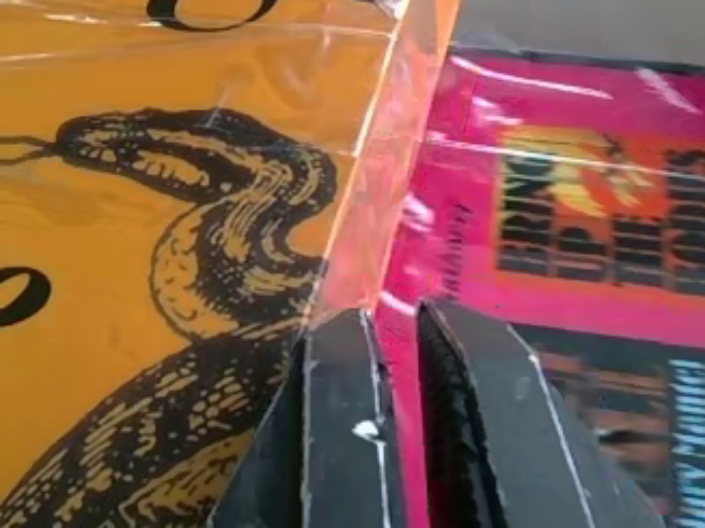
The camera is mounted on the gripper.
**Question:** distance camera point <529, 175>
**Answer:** 16.9 cm

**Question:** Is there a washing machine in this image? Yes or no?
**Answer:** no

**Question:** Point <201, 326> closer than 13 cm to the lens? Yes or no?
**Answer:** yes

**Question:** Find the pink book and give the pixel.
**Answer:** <667, 371>

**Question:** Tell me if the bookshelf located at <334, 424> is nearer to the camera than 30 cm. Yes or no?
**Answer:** not in frame

